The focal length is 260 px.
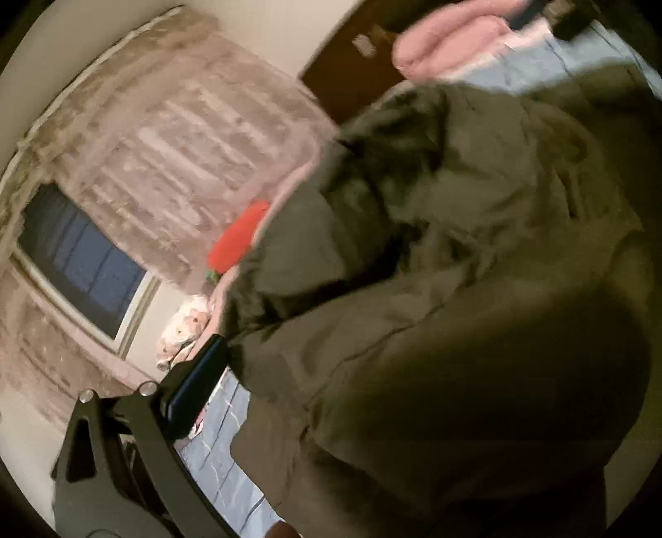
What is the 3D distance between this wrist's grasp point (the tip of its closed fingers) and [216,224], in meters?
1.392

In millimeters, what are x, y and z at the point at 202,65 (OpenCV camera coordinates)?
(-921, -1413, 1224)

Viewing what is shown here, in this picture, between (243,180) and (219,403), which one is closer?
(219,403)

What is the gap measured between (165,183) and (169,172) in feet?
0.235

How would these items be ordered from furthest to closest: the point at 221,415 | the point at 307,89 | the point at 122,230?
the point at 307,89 > the point at 122,230 > the point at 221,415

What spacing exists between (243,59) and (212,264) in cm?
154.9

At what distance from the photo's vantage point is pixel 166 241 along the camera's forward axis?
46.18 inches

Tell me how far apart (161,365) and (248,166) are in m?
1.205

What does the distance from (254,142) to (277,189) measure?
355 millimetres

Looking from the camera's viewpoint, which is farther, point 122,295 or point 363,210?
point 122,295

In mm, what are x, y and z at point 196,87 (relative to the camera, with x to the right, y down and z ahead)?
(-913, -1182, 1227)

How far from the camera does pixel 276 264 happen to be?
12.0 centimetres

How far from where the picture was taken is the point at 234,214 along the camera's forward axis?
1388 millimetres

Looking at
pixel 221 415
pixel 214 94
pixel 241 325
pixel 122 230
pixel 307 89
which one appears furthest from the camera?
pixel 307 89

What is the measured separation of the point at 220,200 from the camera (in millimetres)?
1344

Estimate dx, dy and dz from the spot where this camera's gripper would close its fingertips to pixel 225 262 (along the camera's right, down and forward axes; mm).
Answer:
(-548, -38, 1100)

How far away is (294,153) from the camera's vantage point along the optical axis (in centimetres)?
155.6

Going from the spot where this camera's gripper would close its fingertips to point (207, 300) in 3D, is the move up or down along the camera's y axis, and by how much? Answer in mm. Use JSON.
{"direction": "down", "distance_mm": 130}

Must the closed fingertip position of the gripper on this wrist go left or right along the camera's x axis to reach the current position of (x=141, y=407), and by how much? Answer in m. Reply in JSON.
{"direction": "left", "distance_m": 0.058}

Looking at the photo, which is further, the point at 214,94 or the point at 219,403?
the point at 214,94

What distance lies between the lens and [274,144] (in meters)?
1.510

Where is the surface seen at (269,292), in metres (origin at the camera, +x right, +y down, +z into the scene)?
(-0.029, 0.014, 0.117)

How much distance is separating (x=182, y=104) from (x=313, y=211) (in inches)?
68.66

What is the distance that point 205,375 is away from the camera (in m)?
0.080

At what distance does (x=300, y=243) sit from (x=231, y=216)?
4.608 ft

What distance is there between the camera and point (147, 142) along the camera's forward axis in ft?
3.583

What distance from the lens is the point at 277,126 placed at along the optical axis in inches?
59.73
